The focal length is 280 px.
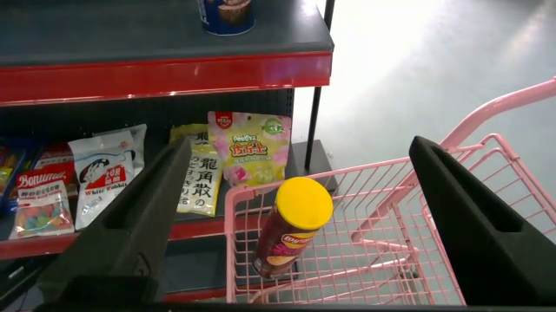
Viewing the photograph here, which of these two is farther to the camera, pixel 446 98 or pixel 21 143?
pixel 446 98

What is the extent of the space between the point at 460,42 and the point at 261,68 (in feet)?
7.565

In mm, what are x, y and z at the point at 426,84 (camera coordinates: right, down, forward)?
(953, -463, 1763)

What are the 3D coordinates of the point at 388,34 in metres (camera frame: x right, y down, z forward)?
(0.840, -0.914, 2.073)

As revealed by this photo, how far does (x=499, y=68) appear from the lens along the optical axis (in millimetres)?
1864

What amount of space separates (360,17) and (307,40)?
2.192m

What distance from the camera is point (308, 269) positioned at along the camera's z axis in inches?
39.80

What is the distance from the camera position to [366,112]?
1623mm

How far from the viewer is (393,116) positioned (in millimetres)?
1603

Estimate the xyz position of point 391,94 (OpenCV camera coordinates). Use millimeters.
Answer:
(705, -389, 1709)

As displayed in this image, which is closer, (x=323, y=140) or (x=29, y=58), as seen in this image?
(x=29, y=58)

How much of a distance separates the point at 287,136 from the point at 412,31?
204.8 centimetres

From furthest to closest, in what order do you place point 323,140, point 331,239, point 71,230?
point 323,140 → point 331,239 → point 71,230

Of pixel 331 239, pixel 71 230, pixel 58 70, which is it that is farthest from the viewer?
pixel 331 239

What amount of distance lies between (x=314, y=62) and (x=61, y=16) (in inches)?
12.84

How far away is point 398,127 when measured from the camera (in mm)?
1558

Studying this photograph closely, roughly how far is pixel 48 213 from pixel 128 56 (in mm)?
521

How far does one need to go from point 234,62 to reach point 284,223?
188 mm

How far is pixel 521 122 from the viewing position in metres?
1.560

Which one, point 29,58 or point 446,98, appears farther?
point 446,98

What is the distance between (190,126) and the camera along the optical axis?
780 millimetres

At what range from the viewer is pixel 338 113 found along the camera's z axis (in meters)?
1.612

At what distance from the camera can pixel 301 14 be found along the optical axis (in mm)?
357
